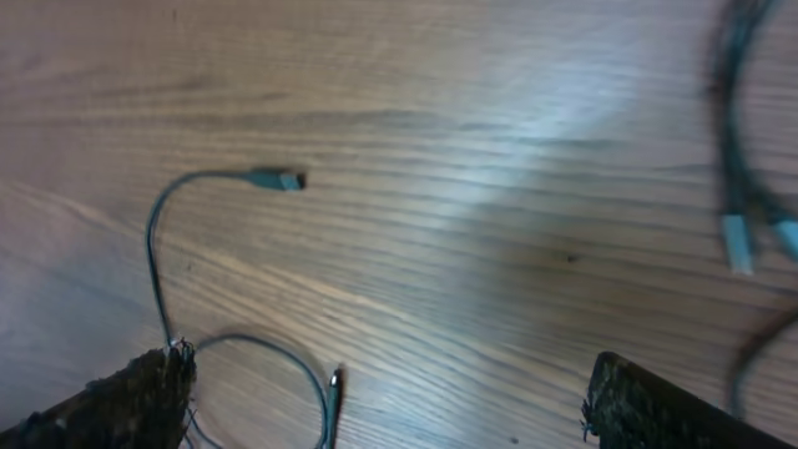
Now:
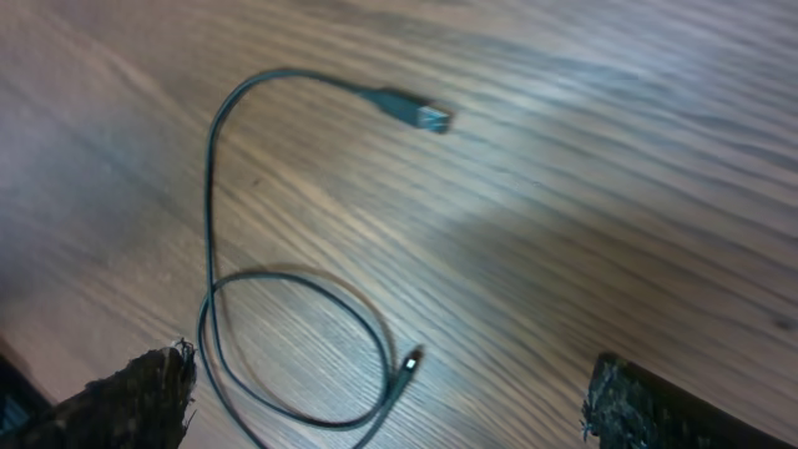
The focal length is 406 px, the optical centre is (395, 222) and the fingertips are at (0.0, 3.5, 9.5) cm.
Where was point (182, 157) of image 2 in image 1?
[132, 265]
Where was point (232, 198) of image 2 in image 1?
[175, 286]
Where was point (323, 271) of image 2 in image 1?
[254, 324]
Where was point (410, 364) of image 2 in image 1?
[334, 381]
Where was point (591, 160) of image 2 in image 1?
[404, 177]
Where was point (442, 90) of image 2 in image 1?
[292, 158]
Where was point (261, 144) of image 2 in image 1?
[184, 235]
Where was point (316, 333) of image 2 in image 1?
[263, 379]
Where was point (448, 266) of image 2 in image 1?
[339, 290]
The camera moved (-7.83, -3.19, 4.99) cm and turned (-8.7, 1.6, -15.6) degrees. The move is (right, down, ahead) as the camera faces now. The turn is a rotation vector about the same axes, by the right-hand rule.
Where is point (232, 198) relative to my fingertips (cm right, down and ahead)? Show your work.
Match in image 1: (175, 286)
Lens distortion: small
Corrected for the turn = (175, 286) rotated by (8.7, -1.6, 15.6) degrees = (160, 161)
Disparity in x = 160 − 232 = -72 px
Pixels from centre = 160 − 395 = -235 px
Depth = (focal length × move right − pixels from centre × move ahead) / disparity = (406 × (-7.83) − (-235) × 4.99) / (-72) = (-3178.98 − (-1172.65)) / (-72) = -2006.33 / (-72) = 27.9 cm
Right of the camera = (x − centre x) × depth / focal length = (232 − 395) × 27.9 / 406 = -11.2 cm
Down from the camera = (y − centre y) × depth / focal length = (198 − 222) × 27.9 / 406 = -1.6 cm
From the fingertips = (right, down, depth) − fingertips = (-11.2, -1.6, 27.9) − (0.0, 3.5, 9.5) = (-11.2, -5.1, 18.4) cm
Between the fingers? no
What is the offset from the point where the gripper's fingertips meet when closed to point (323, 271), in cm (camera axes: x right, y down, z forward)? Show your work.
Match in image 1: (254, 324)
Lens distortion: small
Corrected for the turn = (254, 324) rotated by (8.7, -1.6, 15.6) degrees = (230, 219)
Disparity in x = 230 − 323 = -93 px
Pixels from centre = 230 − 395 = -165 px
Depth = (focal length × move right − pixels from centre × move ahead) / disparity = (406 × (-7.83) − (-165) × 4.99) / (-93) = (-3178.98 − (-823.35)) / (-93) = -2355.63 / (-93) = 25.3 cm
Right of the camera = (x − centre x) × depth / focal length = (323 − 395) × 25.3 / 406 = -4.5 cm
Down from the camera = (y − centre y) × depth / focal length = (271 − 222) × 25.3 / 406 = 3.1 cm
From the fingertips = (right, down, depth) − fingertips = (-4.5, 3.1, 25.3) − (0.0, 3.5, 9.5) = (-4.5, -0.4, 15.8) cm
Between the fingers? no
